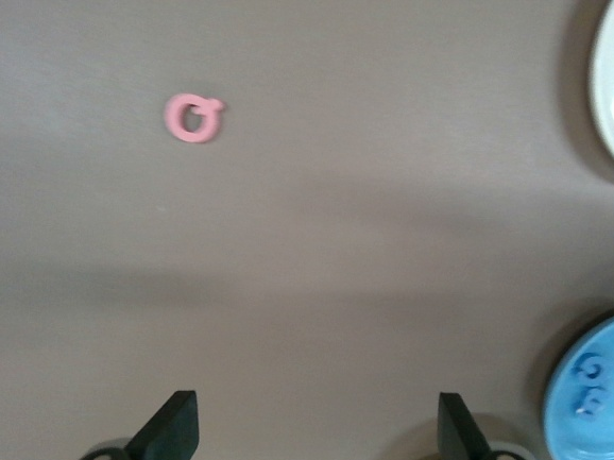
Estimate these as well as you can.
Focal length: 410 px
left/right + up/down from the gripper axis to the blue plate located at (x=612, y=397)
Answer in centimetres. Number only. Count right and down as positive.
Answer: (28.1, 9.9)
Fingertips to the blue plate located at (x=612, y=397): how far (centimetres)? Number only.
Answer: 38.3
